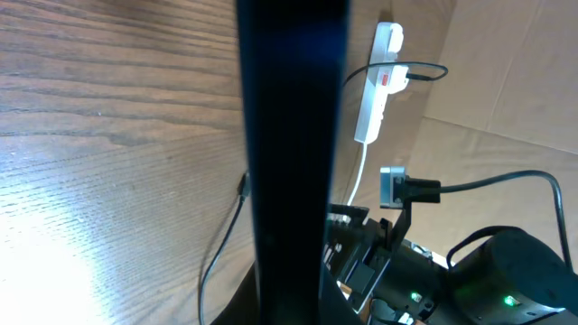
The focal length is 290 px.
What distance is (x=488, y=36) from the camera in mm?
737

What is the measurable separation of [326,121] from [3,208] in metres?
0.23

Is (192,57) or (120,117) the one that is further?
(192,57)

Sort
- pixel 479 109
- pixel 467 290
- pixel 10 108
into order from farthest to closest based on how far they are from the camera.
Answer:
pixel 479 109, pixel 467 290, pixel 10 108

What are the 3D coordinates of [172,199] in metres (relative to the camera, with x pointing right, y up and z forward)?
(-0.114, -0.034, 0.279)

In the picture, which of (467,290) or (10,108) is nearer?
(10,108)

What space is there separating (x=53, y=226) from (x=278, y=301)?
22.3 cm

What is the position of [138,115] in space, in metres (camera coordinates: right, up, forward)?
(-0.120, 0.038, 0.229)

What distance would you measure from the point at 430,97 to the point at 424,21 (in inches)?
11.02

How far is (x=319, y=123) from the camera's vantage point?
0.05 meters

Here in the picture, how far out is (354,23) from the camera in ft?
1.38

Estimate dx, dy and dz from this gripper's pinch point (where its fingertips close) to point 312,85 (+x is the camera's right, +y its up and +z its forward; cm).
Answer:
(0.4, 4.5, -5.2)

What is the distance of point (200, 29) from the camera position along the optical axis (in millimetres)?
244

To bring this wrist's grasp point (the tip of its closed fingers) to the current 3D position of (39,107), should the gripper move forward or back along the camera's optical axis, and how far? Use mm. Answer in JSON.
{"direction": "forward", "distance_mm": 85}

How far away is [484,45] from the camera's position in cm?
74.6

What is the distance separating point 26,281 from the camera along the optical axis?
20.7 cm

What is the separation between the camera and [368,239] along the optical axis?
0.26 meters

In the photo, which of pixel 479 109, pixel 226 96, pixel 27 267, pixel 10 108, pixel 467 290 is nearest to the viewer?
pixel 10 108

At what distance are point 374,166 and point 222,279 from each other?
448 millimetres

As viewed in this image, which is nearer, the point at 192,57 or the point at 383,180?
the point at 192,57

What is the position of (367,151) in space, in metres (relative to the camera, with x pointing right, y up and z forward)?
(0.162, 0.025, 0.626)

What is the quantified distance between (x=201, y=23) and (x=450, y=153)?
32.45 inches

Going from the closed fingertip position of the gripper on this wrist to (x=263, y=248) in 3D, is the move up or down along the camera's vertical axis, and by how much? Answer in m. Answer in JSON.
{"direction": "up", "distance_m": 0.017}

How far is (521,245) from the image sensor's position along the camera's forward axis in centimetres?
22.5

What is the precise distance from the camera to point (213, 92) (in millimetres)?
276

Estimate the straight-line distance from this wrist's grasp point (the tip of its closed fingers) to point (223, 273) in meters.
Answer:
0.32

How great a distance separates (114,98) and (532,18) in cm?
88.2
